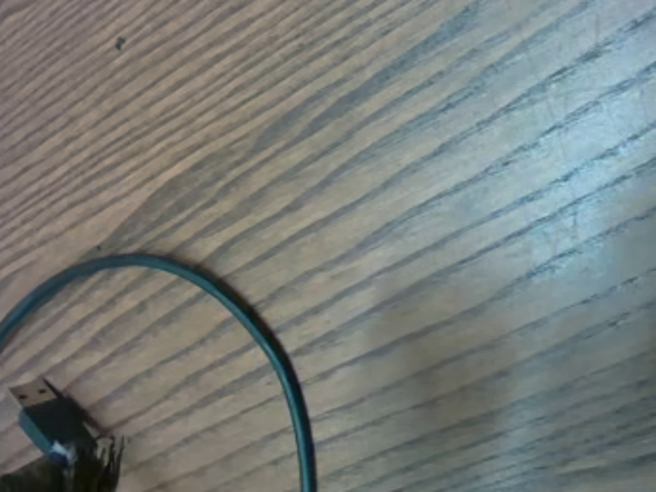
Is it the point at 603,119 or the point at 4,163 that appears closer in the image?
the point at 603,119

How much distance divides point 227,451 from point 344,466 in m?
0.041

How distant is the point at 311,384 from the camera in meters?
0.186

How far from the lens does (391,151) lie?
17.0cm

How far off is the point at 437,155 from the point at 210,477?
0.415ft

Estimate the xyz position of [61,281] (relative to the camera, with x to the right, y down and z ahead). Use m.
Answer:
(-0.090, 0.012, 0.230)

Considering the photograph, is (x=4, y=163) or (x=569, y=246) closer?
(x=569, y=246)

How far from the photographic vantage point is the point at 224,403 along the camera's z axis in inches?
7.95

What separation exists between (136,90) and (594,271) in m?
0.154

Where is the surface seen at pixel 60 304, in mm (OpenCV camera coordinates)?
(-93, 21, 235)

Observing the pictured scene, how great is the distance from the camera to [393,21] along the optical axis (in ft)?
0.550

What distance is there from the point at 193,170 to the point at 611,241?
0.417 feet

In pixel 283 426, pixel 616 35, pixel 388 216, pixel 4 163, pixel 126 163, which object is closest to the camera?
pixel 616 35

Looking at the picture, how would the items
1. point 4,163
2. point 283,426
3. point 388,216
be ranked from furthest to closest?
point 4,163, point 283,426, point 388,216

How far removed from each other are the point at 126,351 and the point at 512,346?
0.132 m

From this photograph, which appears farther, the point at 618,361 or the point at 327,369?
the point at 327,369

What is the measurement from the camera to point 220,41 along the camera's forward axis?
19.5cm

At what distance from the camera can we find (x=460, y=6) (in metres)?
0.158

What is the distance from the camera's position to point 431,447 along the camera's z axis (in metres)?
0.168

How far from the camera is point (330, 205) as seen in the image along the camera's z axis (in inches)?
7.07

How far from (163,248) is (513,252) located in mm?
114

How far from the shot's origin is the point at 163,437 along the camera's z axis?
0.215 metres

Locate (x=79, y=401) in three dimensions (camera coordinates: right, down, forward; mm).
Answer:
(-86, 55, 233)
